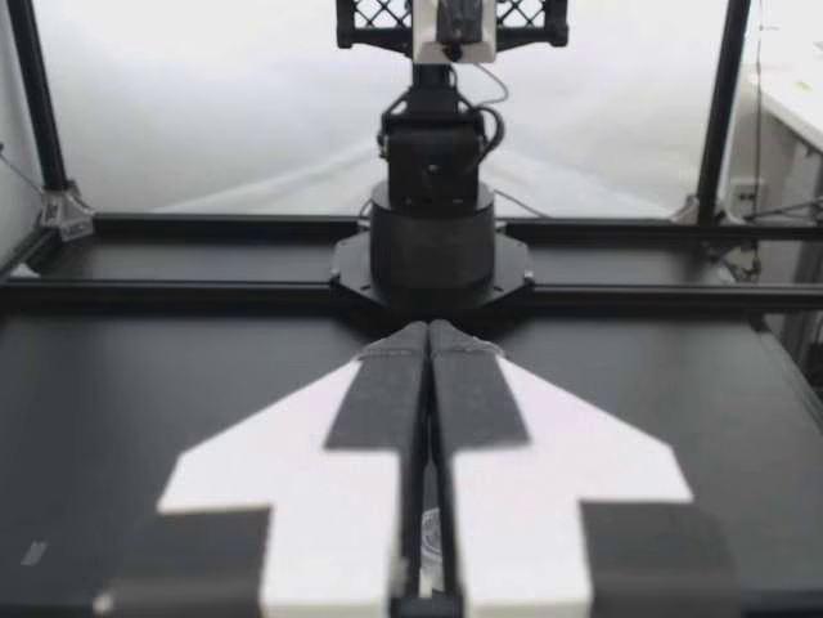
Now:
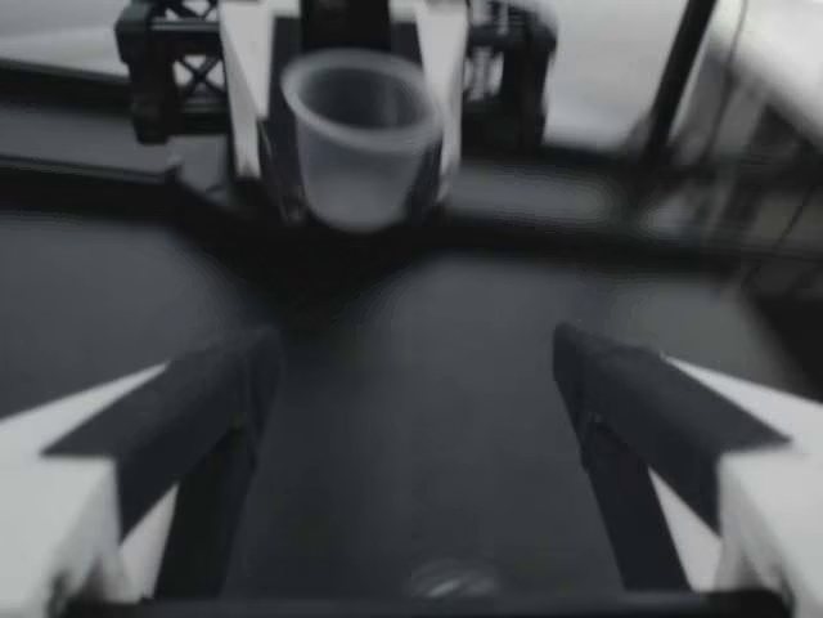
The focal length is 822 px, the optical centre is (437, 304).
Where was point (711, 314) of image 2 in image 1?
[750, 345]
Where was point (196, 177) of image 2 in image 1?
[349, 281]
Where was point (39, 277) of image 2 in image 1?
[253, 358]
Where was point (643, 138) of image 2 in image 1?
[693, 211]
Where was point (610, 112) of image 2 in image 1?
[666, 197]
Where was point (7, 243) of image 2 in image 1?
[228, 339]
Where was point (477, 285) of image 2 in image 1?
[562, 338]
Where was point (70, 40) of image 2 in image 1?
[242, 194]
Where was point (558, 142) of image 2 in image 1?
[623, 226]
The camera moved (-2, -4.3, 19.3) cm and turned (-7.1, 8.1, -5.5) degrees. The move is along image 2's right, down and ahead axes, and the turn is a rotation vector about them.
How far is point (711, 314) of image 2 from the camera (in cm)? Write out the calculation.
Same point in image 1: (750, 345)
Lens distortion: small
Corrected for the turn = (750, 345) rotated by (7.1, -8.1, 5.5) degrees = (623, 267)
Disparity in x = 623 - 711 = -88 px
Pixels from centre = 623 - 437 = 186 px
Depth = (focal length * move right - pixels from centre * move ahead) / disparity = (822 * (-2) - 186 * 19.3) / (-88) = (-1644 - 3589.8) / (-88) = -5233.8 / (-88) = 59.5 cm
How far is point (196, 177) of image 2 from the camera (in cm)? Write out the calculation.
Same point in image 1: (349, 281)
Lens distortion: small
Corrected for the turn = (349, 281) rotated by (7.1, -8.1, 5.5) degrees = (235, 162)
Disparity in x = 235 - 196 = 39 px
Pixels from centre = 235 - 437 = -202 px
Depth = (focal length * move right - pixels from centre * move ahead) / disparity = (822 * (-2) - (-202) * 19.3) / 39 = (-1644 - (-3898.6)) / 39 = 2254.6 / 39 = 57.8 cm
